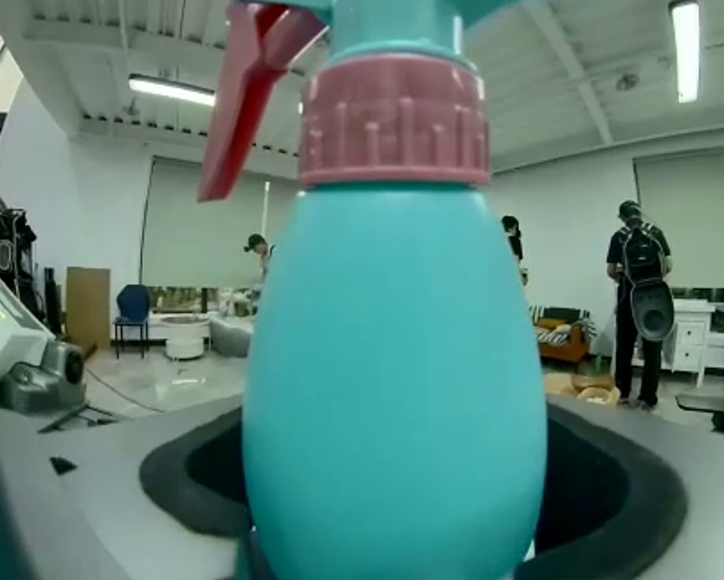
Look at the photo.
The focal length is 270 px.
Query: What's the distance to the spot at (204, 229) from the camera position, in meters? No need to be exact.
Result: Somewhere near 3.71 meters.
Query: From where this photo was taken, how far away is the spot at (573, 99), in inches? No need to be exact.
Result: Roughly 73 inches.
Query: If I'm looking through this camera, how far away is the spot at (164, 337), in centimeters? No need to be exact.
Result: Looks like 314 centimeters.
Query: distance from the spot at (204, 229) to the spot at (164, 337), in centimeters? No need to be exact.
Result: Around 159 centimeters, point to point.
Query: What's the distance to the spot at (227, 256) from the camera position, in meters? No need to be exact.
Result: Somewhere near 3.95 meters.
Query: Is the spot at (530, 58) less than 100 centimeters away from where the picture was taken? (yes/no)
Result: No
